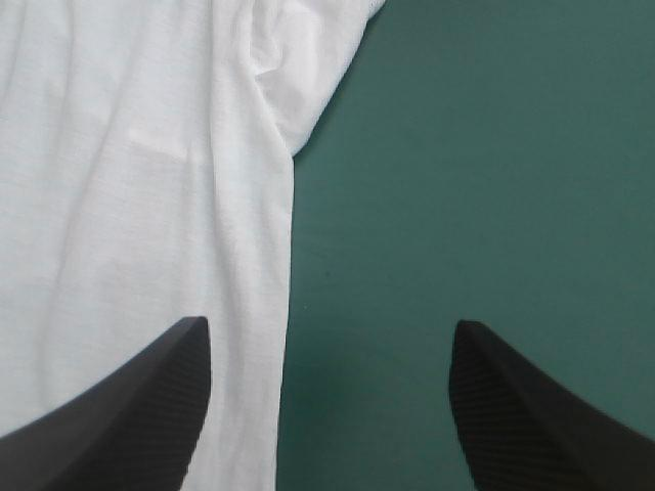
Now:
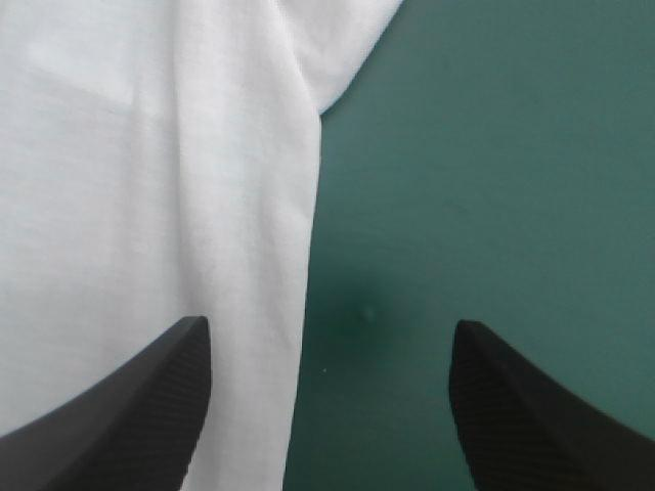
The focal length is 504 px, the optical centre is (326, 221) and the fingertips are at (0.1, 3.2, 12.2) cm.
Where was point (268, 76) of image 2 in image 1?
[261, 136]
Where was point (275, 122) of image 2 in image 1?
[267, 160]
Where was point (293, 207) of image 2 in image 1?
[279, 207]
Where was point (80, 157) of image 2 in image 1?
[157, 188]
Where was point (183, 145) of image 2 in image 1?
[216, 177]
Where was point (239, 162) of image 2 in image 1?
[248, 184]
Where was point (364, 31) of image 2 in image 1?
[314, 109]
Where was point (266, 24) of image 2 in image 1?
[259, 109]
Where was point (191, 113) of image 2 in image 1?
[220, 159]
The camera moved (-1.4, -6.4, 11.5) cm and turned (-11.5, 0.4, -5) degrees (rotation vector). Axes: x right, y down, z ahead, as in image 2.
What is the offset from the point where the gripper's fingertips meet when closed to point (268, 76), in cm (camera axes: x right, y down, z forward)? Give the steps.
Same point in image 1: (261, 136)
Lens distortion: small
Without the rotation = (261, 136) rotated by (11.5, -0.4, 5) degrees = (266, 21)
Disparity in y = 21 − 76 = -55 px
Pixels from centre = 21 − 221 = -200 px
Depth = (focal length × move down − pixels from centre × move ahead) ÷ disparity = (504 × (-6.4) − (-200) × 11.5) ÷ (-55) = (-3225.6 − (-2300)) ÷ (-55) = -925.6 ÷ (-55) = 16.8 cm
Right of the camera = (x − centre x) × depth ÷ focal length = (268 − 326) × 16.8 ÷ 504 = -1.9 cm
Down from the camera = (y − centre y) × depth ÷ focal length = (76 − 221) × 16.8 ÷ 504 = -4.8 cm
From the fingertips = (right, down, depth) − fingertips = (-1.9, -4.8, 16.8) − (0.1, 3.2, 12.2) = (-2.0, -8.0, 4.6) cm
If I closed now, would that point be between the fingertips? no
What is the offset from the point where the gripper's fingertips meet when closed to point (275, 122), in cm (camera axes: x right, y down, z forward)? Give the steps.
Same point in image 1: (267, 160)
Lens distortion: small
Without the rotation = (267, 160) rotated by (11.5, -0.4, 5) degrees = (271, 48)
Disparity in y = 48 − 122 = -74 px
Pixels from centre = 48 − 221 = -173 px
Depth = (focal length × move down − pixels from centre × move ahead) ÷ disparity = (504 × (-6.4) − (-173) × 11.5) ÷ (-74) = (-3225.6 − (-1989.5)) ÷ (-74) = -1236.1 ÷ (-74) = 16.7 cm
Right of the camera = (x − centre x) × depth ÷ focal length = (275 − 326) × 16.7 ÷ 504 = -1.7 cm
Down from the camera = (y − centre y) × depth ÷ focal length = (122 − 221) × 16.7 ÷ 504 = -3.3 cm
From the fingertips = (right, down, depth) − fingertips = (-1.7, -3.3, 16.7) − (0.1, 3.2, 12.2) = (-1.8, -6.5, 4.5) cm
If I closed now, would that point be between the fingertips? no
